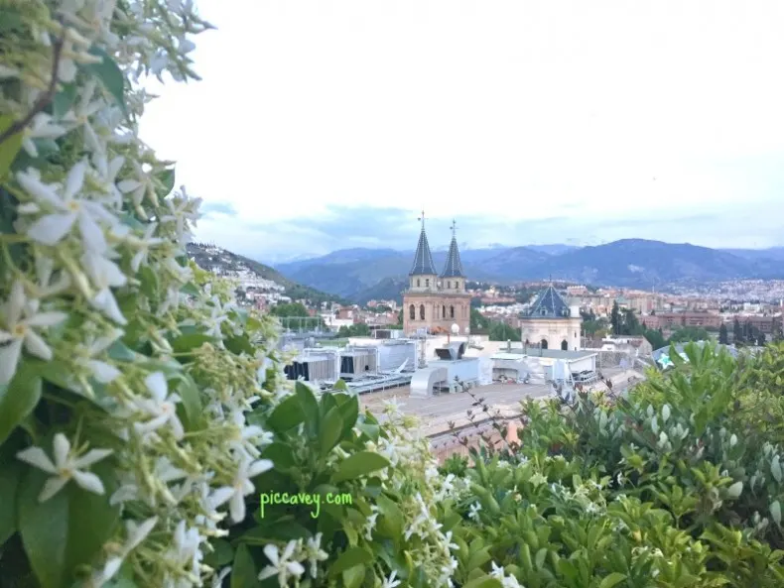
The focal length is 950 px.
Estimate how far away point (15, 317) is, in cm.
29.2
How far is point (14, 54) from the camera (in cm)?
30.7
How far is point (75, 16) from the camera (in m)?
0.313
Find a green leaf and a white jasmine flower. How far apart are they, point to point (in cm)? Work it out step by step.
Green leaf: pixel (108, 75), depth ~ 32.7 cm
White jasmine flower: pixel (65, 467), depth ~ 30.1 cm
Difference across the image ~ 13.1 cm
Depth difference = 32.7 - 30.1 = 2.6 cm
Total distance = sqrt(difference across the image**2 + depth difference**2) = sqrt(13.1**2 + 2.6**2) = 13.4 cm
